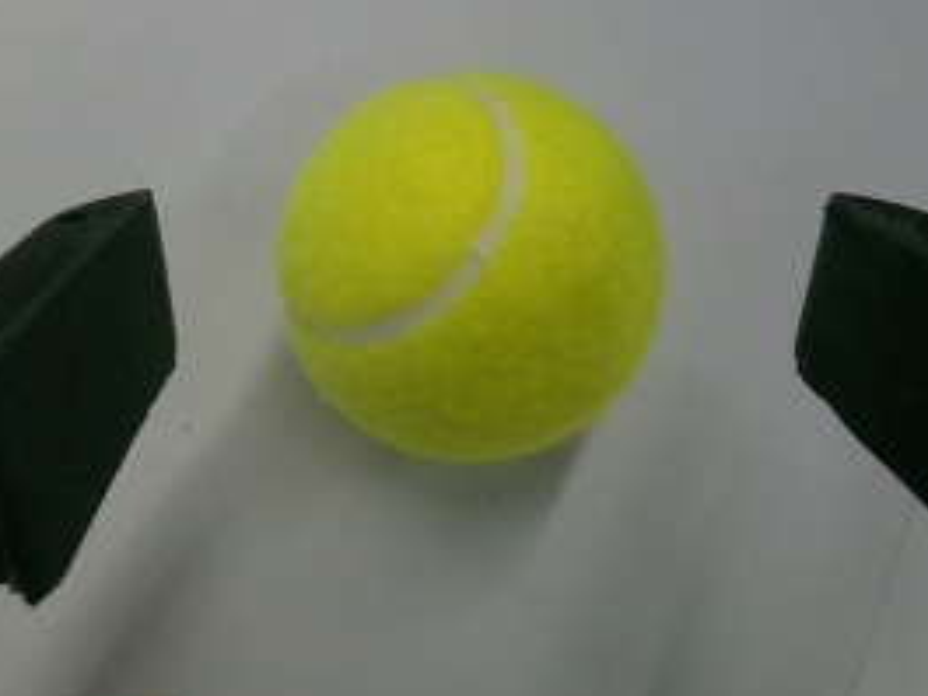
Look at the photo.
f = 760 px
check: width of the yellow-green tennis ball < 1 in? (yes/no)
No

